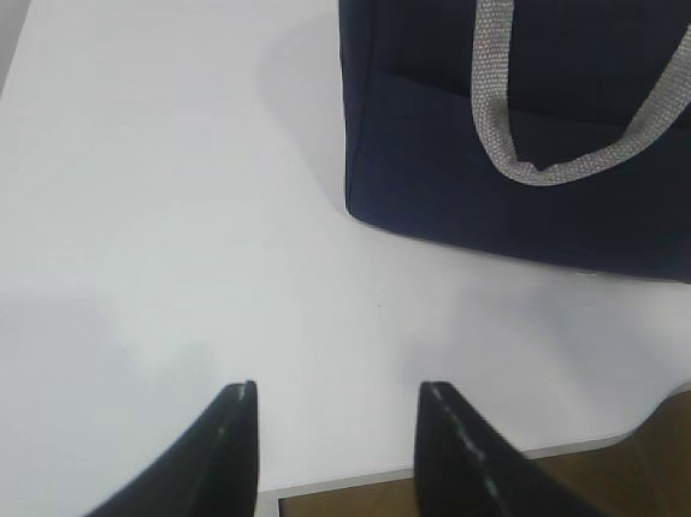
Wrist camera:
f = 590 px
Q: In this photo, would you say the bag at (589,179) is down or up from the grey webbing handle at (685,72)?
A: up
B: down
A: B
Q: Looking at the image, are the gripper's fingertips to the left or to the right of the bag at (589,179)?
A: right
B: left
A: B
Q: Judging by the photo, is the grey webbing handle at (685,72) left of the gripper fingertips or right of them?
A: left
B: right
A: B
